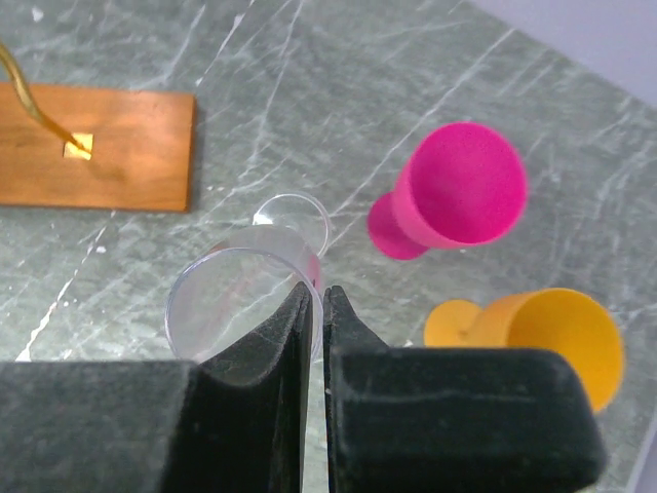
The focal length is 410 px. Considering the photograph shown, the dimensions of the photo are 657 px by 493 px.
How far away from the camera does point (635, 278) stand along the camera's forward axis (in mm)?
446

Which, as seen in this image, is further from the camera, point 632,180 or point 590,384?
point 632,180

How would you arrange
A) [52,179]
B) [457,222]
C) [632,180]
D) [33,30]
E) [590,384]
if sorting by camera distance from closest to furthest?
[590,384]
[457,222]
[52,179]
[33,30]
[632,180]

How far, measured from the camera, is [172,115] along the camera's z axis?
398 millimetres

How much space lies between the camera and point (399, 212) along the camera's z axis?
298 mm

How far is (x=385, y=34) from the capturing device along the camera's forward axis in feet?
1.490

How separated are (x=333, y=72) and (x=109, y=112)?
23.3cm

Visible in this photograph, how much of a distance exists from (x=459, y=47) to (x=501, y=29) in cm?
5.9

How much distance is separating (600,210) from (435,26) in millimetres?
281

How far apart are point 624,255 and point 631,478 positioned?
23.3cm

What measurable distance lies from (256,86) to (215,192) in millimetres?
123

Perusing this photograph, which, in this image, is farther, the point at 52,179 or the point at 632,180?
the point at 632,180

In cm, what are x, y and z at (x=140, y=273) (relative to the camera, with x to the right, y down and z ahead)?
(-19.3, 3.0, 39.5)

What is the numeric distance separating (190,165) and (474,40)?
35.0 centimetres

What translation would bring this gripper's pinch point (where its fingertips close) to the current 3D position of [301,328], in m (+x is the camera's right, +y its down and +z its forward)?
(-0.006, 0.004, -0.048)

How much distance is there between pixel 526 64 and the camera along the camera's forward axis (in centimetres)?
46.7

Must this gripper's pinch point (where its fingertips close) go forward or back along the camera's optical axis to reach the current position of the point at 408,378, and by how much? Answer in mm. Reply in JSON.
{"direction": "back", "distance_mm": 116}

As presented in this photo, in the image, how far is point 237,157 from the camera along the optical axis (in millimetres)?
420

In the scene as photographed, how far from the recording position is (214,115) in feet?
1.387

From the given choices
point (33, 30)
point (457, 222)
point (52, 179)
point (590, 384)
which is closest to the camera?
point (590, 384)

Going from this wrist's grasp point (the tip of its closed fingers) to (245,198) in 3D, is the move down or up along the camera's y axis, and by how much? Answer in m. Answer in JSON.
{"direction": "up", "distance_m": 0.063}

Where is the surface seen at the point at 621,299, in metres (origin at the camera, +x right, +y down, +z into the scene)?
(0.316, 0.062, 0.442)

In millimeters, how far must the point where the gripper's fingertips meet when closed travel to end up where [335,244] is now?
269

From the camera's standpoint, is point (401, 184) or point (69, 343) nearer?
point (401, 184)

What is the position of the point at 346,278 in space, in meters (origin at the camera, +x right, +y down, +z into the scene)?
(0.010, 0.036, 0.415)

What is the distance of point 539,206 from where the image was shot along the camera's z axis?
44.6 cm

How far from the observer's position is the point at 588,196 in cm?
45.3
